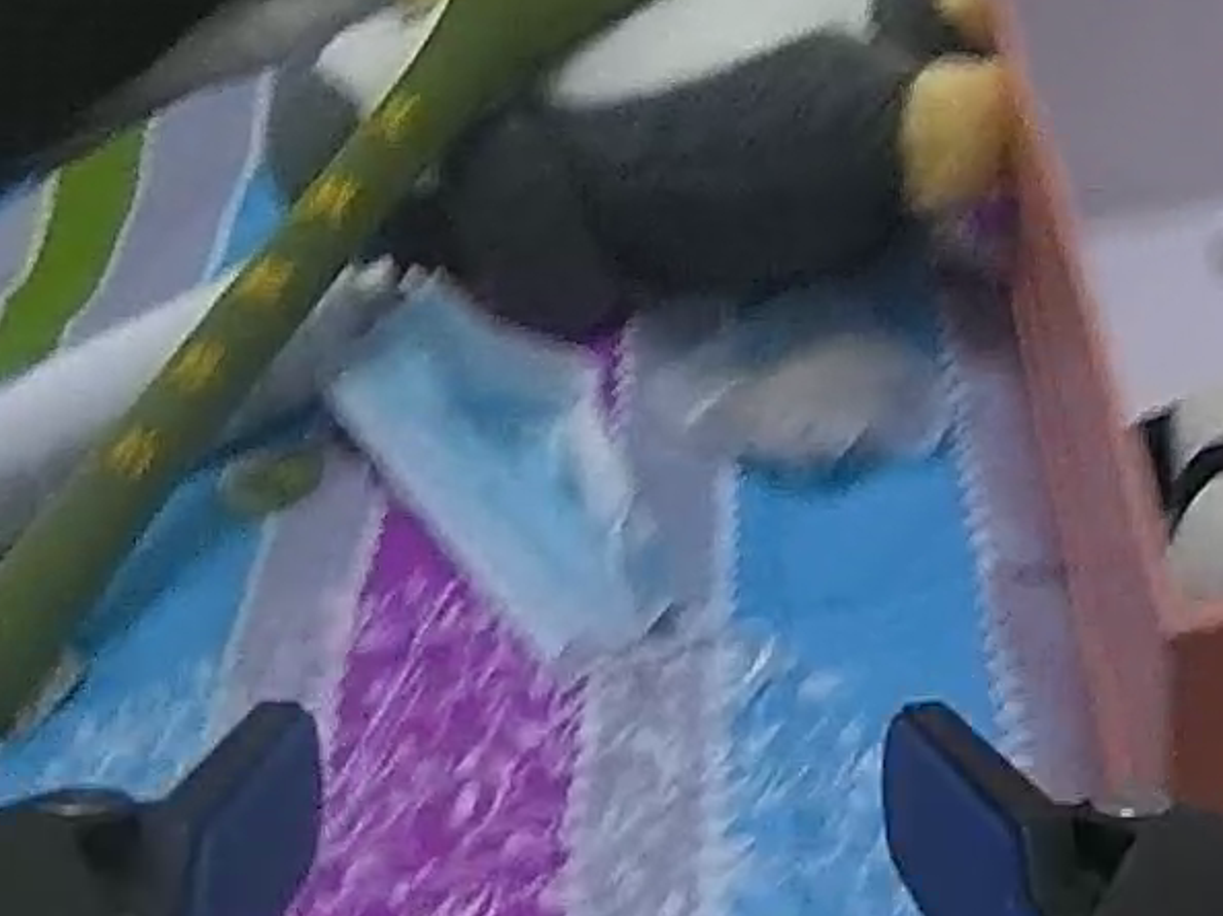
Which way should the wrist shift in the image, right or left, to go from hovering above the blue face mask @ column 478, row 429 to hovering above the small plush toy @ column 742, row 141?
right
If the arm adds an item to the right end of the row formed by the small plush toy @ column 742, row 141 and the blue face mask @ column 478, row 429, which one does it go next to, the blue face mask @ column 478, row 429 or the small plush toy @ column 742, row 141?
the small plush toy
